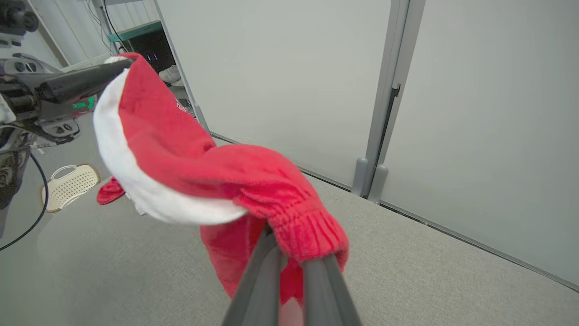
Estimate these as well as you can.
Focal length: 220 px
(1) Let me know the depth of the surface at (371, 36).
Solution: about 21.4 in
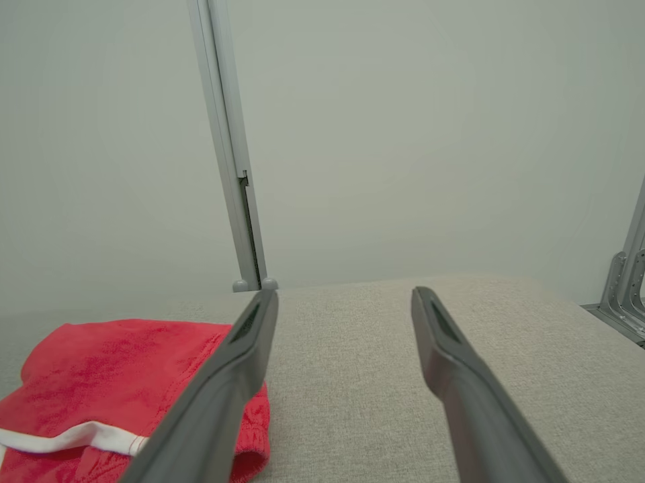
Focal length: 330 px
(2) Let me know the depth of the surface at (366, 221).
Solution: about 31.4 in
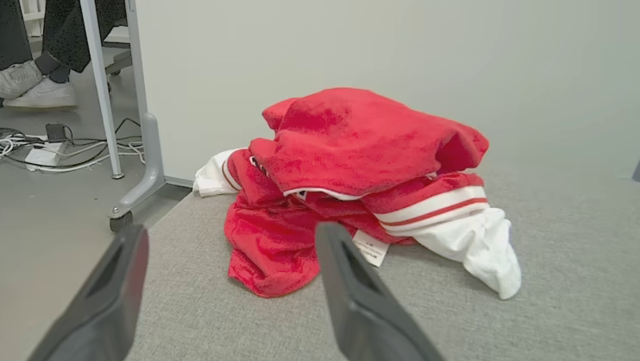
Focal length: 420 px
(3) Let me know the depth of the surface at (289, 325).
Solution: about 10.0 in
